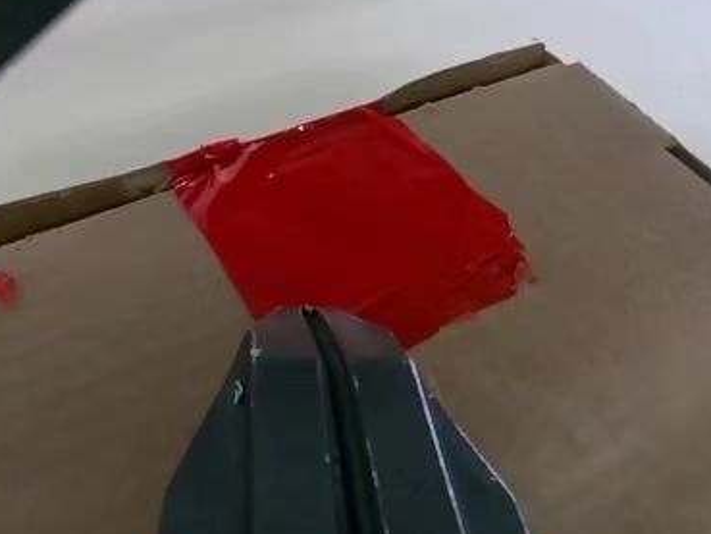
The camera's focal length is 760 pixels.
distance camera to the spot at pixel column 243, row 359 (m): 0.082
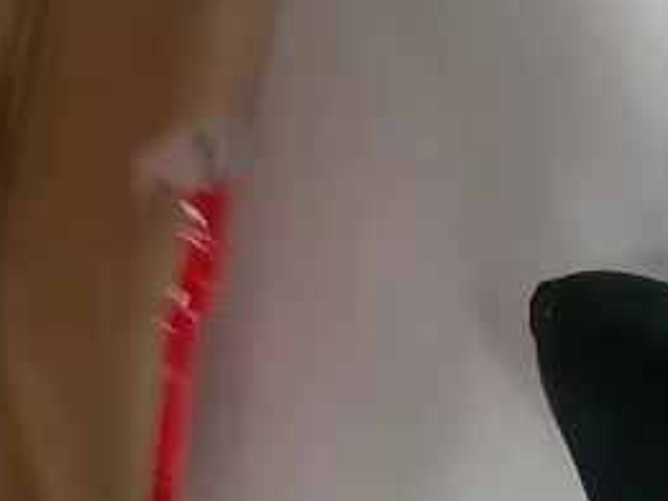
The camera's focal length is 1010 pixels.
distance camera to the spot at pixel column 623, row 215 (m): 0.111
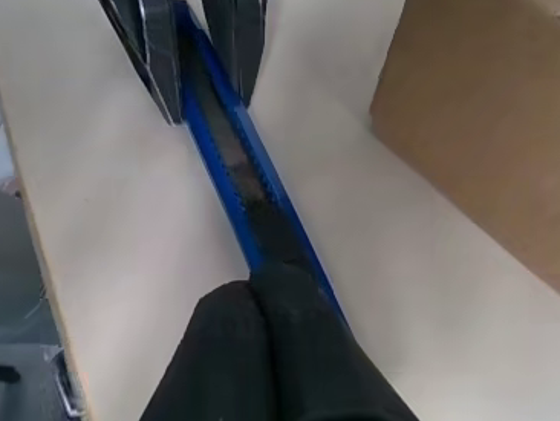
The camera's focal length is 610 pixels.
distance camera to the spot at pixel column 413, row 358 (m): 0.128
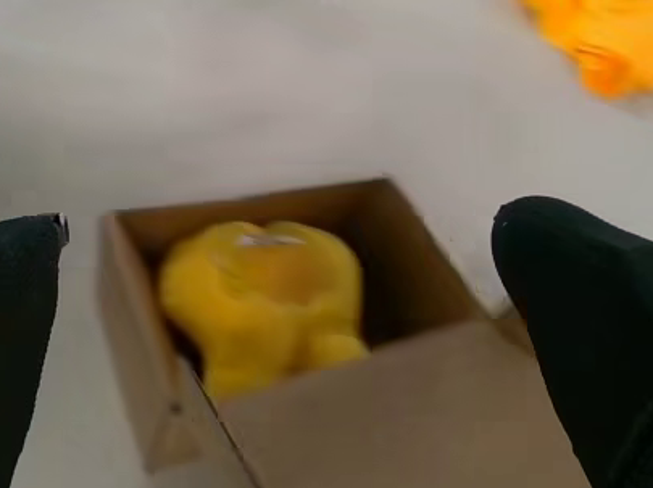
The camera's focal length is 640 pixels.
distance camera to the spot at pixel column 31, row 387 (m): 0.084
